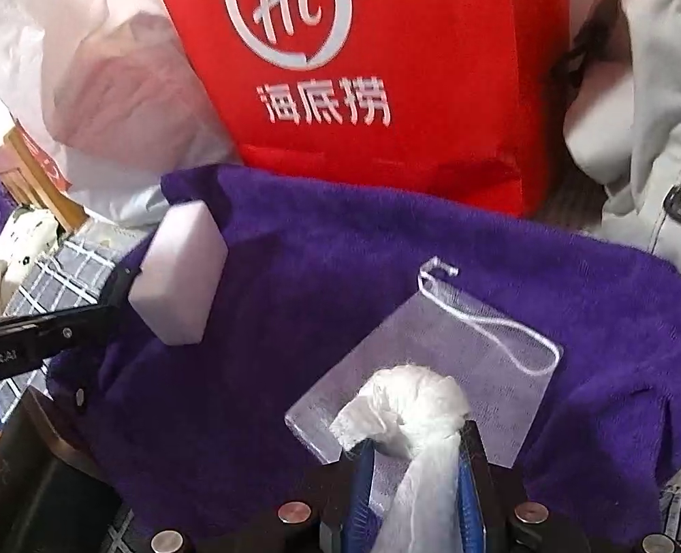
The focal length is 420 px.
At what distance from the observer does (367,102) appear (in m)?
0.21

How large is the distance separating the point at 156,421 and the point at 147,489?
0.06m

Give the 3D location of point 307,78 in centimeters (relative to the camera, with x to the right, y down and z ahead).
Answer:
(-2.2, -11.1, 21.6)

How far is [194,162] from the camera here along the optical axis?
33.1cm

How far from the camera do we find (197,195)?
0.31 metres

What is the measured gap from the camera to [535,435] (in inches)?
5.92

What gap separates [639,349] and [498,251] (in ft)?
0.28

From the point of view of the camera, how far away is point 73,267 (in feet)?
1.26

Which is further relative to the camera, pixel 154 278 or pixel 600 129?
pixel 154 278

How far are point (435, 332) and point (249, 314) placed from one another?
117 mm

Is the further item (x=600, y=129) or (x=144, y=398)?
(x=144, y=398)

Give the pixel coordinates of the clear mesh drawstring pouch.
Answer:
[439, 367]

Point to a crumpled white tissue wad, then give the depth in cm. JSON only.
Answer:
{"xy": [405, 401], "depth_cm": 10.7}

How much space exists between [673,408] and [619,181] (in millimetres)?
119

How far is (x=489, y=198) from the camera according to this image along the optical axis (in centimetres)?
21.2

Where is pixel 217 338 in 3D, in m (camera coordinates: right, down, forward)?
(-0.076, 0.036, 0.247)

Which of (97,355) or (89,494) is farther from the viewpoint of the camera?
(97,355)

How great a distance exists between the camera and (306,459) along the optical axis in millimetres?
176

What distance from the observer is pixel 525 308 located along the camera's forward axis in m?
0.19
